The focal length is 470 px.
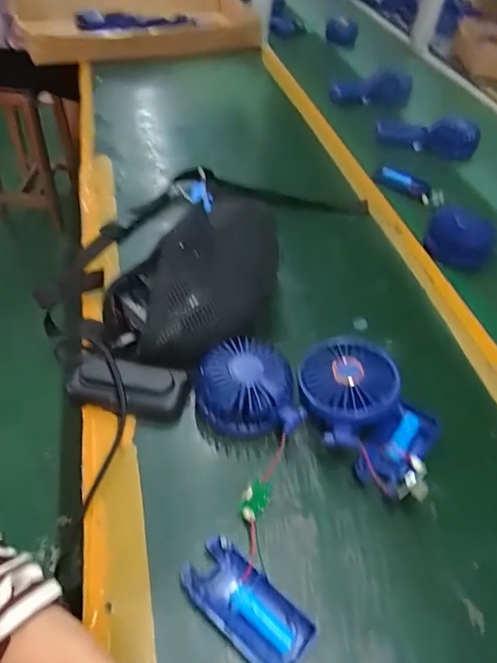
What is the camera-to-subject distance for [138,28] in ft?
3.477

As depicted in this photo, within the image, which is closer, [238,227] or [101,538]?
[101,538]

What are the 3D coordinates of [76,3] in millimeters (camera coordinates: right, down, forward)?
(-460, -875, 1261)

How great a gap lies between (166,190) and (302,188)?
0.725ft

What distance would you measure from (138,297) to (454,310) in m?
0.355

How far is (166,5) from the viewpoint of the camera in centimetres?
129.7

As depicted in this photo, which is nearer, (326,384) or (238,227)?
(326,384)

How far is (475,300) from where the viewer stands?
0.667 meters

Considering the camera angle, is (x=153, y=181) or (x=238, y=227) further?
(x=153, y=181)

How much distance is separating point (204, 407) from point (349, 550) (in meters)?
0.161

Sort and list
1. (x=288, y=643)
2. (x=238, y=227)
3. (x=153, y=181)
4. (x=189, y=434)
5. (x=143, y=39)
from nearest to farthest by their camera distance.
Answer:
(x=288, y=643), (x=189, y=434), (x=238, y=227), (x=153, y=181), (x=143, y=39)

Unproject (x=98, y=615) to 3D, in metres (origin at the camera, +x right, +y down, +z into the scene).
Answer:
(-0.099, 0.188, 0.312)

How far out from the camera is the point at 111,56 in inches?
41.38

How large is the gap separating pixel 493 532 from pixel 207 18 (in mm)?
1290

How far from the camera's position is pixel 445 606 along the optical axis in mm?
354

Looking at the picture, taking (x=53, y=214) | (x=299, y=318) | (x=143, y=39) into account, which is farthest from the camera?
(x=53, y=214)

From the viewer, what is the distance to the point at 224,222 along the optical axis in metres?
0.543

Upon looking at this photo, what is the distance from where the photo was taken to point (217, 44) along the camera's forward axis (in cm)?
112.7

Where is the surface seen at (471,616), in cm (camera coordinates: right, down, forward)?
(16.3, 20.9, 34.6)

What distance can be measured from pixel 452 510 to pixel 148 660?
0.257 metres

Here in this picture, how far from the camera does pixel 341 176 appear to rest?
736mm

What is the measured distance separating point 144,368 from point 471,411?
0.313 meters

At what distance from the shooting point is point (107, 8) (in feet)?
4.232
